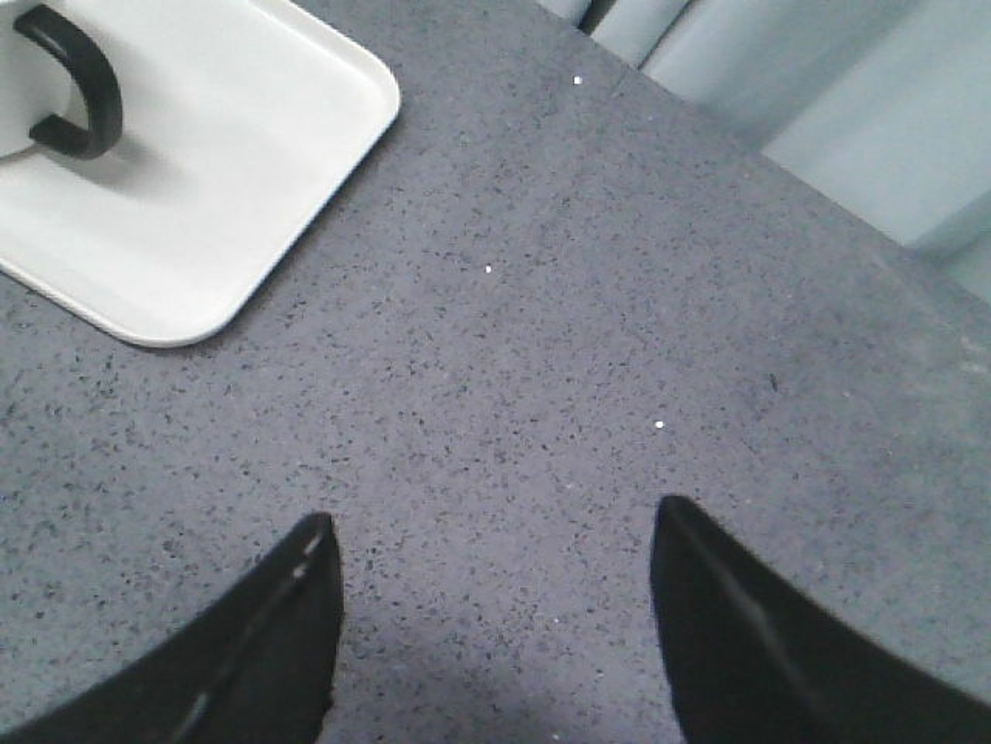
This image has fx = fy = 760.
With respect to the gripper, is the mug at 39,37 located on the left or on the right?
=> left
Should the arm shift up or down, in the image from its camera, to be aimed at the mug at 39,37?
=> up
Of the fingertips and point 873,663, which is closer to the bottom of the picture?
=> point 873,663
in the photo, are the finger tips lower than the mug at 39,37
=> yes
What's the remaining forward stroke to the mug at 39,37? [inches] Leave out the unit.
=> 8.3
